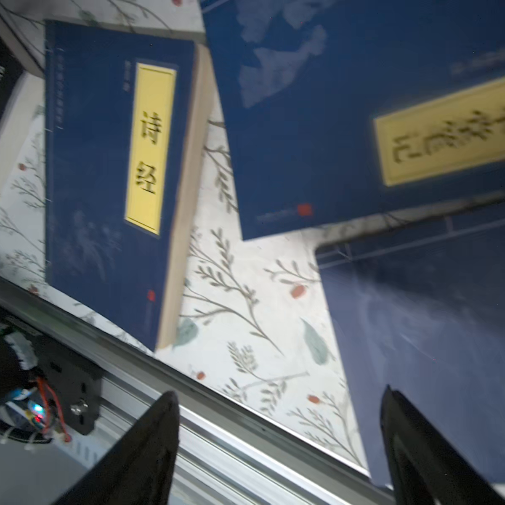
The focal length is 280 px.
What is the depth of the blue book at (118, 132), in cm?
18.1
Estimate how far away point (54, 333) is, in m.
0.258
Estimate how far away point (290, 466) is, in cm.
20.1
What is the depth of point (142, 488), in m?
0.075
